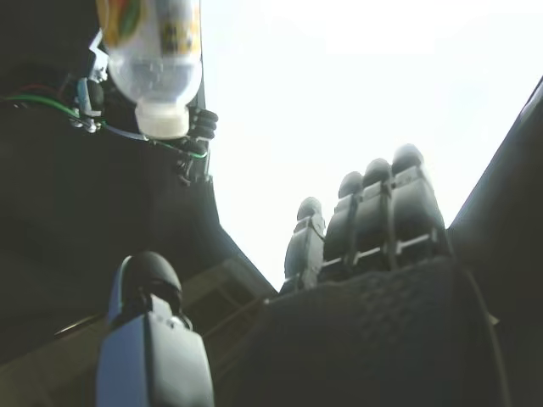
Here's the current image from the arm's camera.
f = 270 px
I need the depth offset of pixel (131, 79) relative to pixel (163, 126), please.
Looks like -1.1 in.
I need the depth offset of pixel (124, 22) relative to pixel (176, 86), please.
Looks like -1.3 in.
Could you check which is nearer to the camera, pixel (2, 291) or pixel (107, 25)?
Going with pixel (107, 25).
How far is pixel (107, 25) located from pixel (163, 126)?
2.6 in
